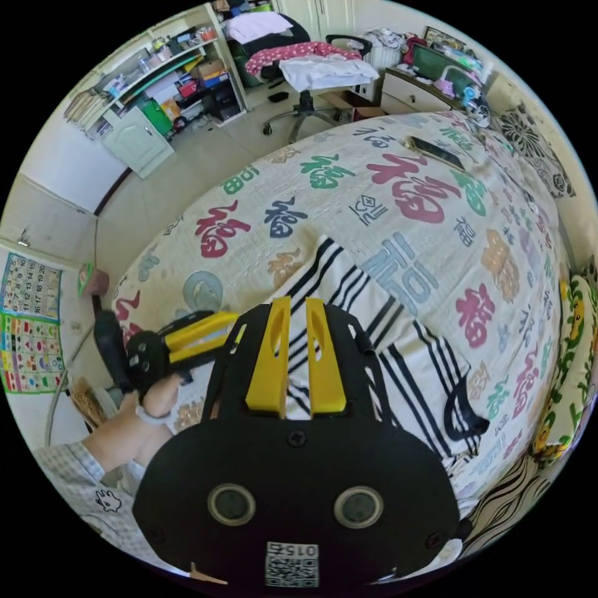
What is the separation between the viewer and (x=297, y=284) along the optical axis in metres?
0.259

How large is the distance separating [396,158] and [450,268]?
0.267 m

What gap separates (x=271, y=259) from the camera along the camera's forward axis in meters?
0.268

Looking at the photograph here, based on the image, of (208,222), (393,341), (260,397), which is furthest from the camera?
(208,222)

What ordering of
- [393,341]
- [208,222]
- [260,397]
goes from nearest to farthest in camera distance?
[260,397] → [393,341] → [208,222]

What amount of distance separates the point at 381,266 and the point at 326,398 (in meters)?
0.242

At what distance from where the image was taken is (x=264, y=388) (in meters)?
0.064

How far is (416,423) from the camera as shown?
216mm

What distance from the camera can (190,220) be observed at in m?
0.293

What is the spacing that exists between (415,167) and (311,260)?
0.336m

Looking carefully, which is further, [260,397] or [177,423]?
[177,423]

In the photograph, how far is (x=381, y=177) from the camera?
270mm

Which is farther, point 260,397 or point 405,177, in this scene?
point 405,177

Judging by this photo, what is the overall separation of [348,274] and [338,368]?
0.205 metres

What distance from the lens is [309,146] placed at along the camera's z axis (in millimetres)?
296

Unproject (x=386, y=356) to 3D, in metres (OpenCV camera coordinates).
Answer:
(0.129, 0.080, 0.236)

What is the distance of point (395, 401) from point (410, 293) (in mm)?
172

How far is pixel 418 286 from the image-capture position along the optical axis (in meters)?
0.242

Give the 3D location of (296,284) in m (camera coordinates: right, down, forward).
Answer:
(-0.007, -0.028, 0.259)

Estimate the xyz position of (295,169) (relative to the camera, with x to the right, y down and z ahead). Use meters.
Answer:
(-0.010, -0.266, 0.287)

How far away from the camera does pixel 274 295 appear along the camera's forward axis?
0.259 metres

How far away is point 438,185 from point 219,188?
47.2 centimetres

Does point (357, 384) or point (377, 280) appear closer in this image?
point (357, 384)
